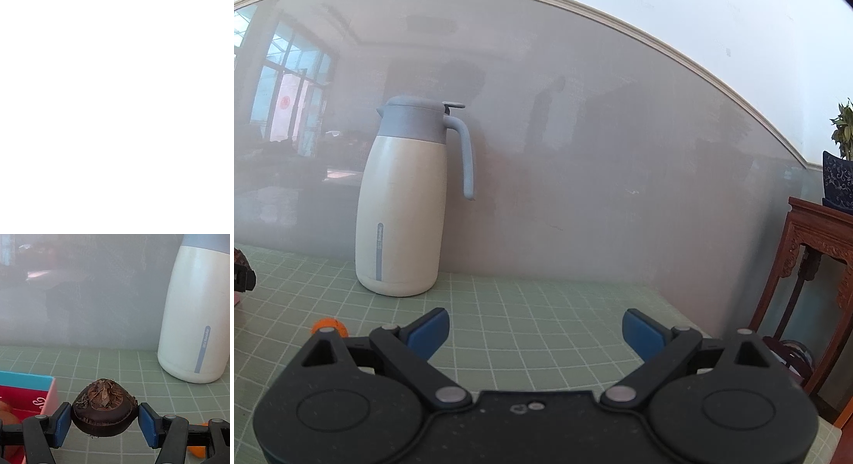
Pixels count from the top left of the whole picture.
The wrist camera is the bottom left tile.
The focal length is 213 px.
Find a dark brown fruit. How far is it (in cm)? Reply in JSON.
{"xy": [104, 408], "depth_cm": 13.0}
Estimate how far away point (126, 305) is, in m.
0.397
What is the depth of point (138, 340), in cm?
42.8
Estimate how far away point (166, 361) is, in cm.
33.5
